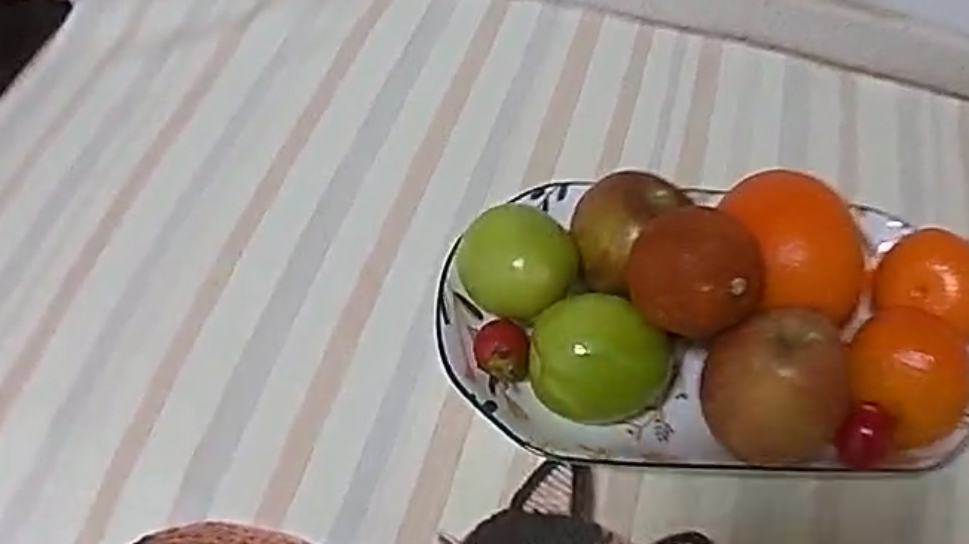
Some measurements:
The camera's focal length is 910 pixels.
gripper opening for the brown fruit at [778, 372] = 6.1 centimeters
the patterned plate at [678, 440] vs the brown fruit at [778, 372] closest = the brown fruit
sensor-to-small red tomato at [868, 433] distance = 36.3 centimeters
